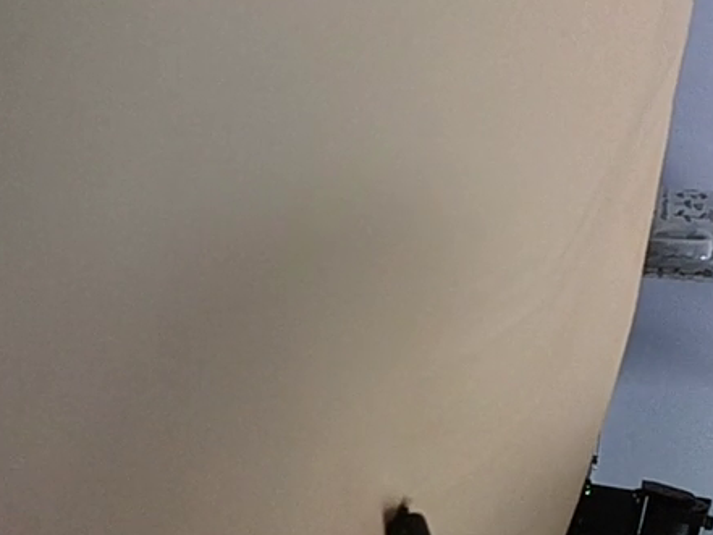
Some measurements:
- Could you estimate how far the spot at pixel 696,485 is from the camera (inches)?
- about 24.9 in
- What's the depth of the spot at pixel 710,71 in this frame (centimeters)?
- about 48.4 cm
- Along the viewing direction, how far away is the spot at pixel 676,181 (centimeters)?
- about 54.2 cm
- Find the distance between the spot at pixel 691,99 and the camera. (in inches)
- about 19.9 in
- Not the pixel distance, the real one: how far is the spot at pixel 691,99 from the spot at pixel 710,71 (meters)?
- about 0.040 m
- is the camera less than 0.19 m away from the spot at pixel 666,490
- no
